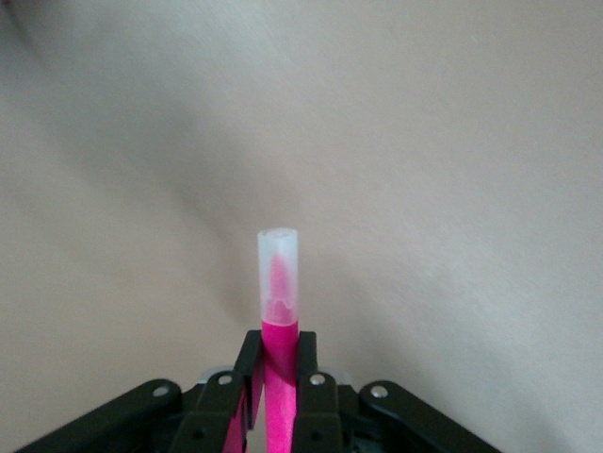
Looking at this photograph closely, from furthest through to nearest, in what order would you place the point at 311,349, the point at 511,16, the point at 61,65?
the point at 61,65 → the point at 511,16 → the point at 311,349

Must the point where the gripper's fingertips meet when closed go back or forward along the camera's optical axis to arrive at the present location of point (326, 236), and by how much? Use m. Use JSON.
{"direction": "forward", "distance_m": 0.118}

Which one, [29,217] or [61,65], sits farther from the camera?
[29,217]

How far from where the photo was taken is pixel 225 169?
277mm

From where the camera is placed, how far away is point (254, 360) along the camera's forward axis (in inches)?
5.35

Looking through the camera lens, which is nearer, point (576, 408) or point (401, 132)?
point (401, 132)

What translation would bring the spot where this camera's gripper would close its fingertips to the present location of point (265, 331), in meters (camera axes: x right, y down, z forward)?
(-0.005, -0.022, -0.018)

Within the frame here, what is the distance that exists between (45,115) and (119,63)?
72 millimetres

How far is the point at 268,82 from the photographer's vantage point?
263 millimetres

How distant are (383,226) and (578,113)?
15.5 cm

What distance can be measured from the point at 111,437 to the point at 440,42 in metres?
0.28

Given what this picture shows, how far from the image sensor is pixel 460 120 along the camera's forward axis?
25.9 cm

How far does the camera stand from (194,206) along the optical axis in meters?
0.28

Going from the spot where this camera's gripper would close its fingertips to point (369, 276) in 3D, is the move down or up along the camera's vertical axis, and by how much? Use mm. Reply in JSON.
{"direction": "up", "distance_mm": 27}

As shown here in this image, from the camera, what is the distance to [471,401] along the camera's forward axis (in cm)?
30.2

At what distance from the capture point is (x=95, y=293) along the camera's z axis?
0.30 m

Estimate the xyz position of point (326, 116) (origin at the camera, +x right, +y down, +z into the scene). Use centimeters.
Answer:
(1.6, -8.3, 26.5)

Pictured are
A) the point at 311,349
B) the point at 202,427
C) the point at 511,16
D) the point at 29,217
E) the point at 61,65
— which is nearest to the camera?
the point at 202,427

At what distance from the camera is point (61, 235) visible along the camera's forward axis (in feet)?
0.97

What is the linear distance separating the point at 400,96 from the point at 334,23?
6.9 centimetres

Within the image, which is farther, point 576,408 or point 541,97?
point 576,408

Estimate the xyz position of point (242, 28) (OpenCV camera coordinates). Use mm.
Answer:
(-43, -142, 256)

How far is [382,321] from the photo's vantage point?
0.963ft

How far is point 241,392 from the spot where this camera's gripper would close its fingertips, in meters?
0.05

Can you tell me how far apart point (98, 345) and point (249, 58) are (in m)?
0.27

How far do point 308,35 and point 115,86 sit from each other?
14.7 centimetres

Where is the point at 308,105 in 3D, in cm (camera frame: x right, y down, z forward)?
(0.3, -9.1, 26.4)
